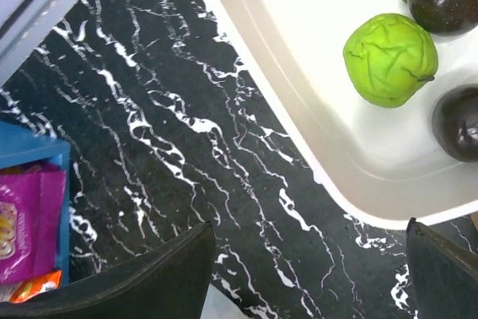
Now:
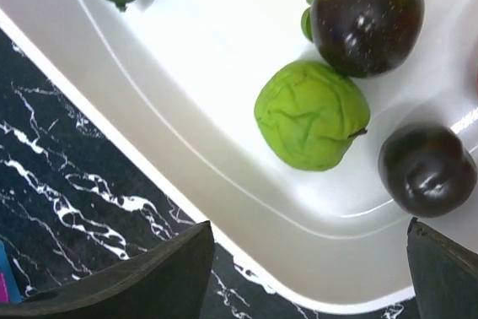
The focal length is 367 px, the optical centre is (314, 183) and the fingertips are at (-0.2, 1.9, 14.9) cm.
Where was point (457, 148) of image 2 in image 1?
out of view
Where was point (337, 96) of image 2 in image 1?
[421, 39]
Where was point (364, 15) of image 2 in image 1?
out of view
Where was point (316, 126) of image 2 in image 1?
[402, 58]
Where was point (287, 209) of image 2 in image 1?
[343, 142]
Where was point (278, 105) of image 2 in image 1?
[372, 39]
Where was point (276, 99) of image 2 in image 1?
[370, 34]
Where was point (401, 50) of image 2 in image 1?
out of view
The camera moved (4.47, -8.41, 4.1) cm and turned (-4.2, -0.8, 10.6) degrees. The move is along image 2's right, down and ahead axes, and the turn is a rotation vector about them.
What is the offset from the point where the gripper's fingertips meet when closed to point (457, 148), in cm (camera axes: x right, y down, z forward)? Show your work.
Same point in image 1: out of view, so can't triangulate
Estimated depth ≈ 22.2 cm
Right of the camera = (x − centre x) × depth ÷ focal length = (457 − 314) × 22.2 ÷ 367 = 8.7 cm
Down from the camera = (y − centre y) × depth ÷ focal length = (148 − 183) × 22.2 ÷ 367 = -2.1 cm
Offset = (right, down, depth) − fingertips = (8.7, -2.1, 22.2) − (-0.2, 1.9, 14.9) = (8.9, -4.0, 7.3) cm
Between the fingers? no
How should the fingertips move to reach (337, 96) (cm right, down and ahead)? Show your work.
Same point in image 1: (421, 39)
Lens distortion: small
With the camera's turn undone = (421, 39) rotated by (4.2, 0.8, -10.6) degrees = (398, -12)
Parallax in y = -12 − 96 = -108 px
Pixels from centre = -12 − 183 = -195 px
Depth = (focal length × move down − pixels from centre × move ahead) ÷ parallax = (367 × (-8.41) − (-195) × 4.1) ÷ (-108) = (-3086.47 − (-799.5)) ÷ (-108) = -2286.97 ÷ (-108) = 21.2 cm
Right of the camera = (x − centre x) × depth ÷ focal length = (337 − 314) × 21.2 ÷ 367 = 1.3 cm
Down from the camera = (y − centre y) × depth ÷ focal length = (96 − 183) × 21.2 ÷ 367 = -5.0 cm
Offset = (right, down, depth) − fingertips = (1.3, -5.0, 21.2) − (-0.2, 1.9, 14.9) = (1.5, -6.9, 6.3) cm
Between the fingers? no
